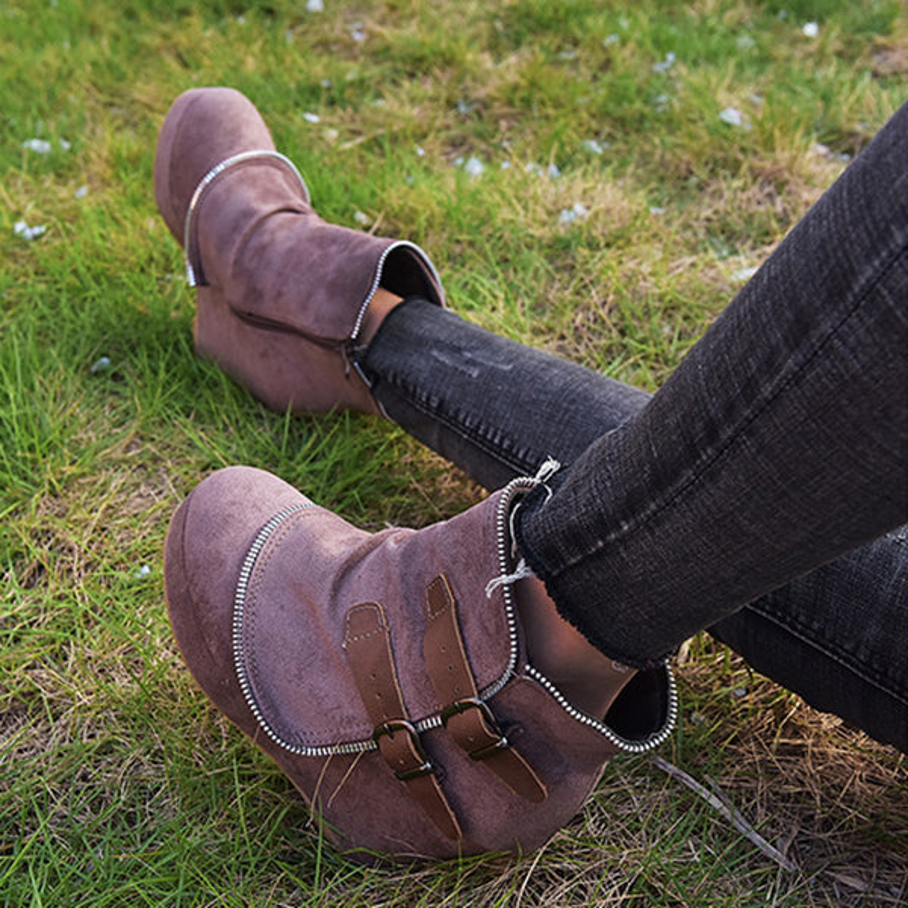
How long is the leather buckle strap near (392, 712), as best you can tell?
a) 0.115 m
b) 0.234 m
a
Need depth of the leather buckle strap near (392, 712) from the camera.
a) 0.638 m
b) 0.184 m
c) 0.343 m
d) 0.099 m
a
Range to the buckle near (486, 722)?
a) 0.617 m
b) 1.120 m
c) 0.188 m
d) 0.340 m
a
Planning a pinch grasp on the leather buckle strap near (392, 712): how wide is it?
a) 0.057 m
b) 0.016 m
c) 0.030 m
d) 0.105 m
b
